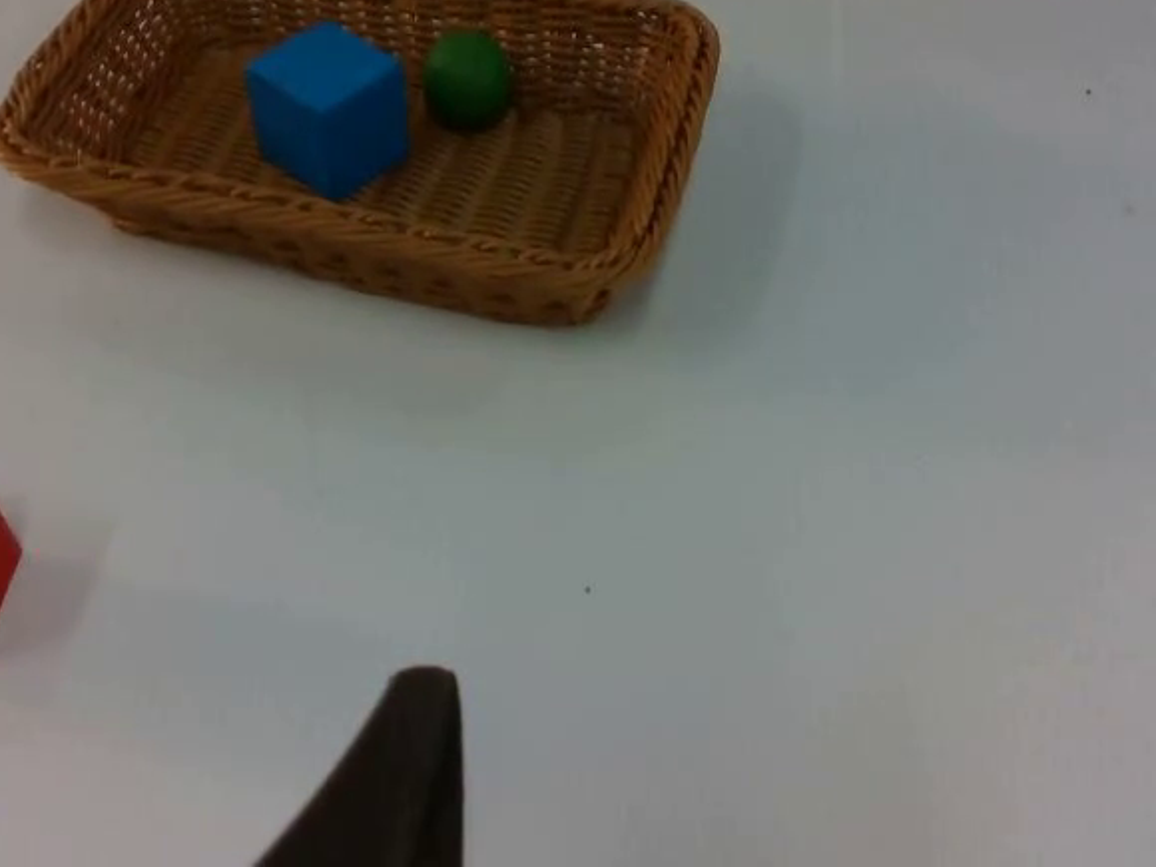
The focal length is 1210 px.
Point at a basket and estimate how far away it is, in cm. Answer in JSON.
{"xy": [539, 282], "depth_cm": 47.1}
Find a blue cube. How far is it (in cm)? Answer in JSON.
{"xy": [327, 106], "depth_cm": 52.3}
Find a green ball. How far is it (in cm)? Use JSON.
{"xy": [469, 78], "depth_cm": 57.7}
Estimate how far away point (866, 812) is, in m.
0.391
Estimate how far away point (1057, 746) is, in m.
0.406
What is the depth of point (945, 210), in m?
0.584
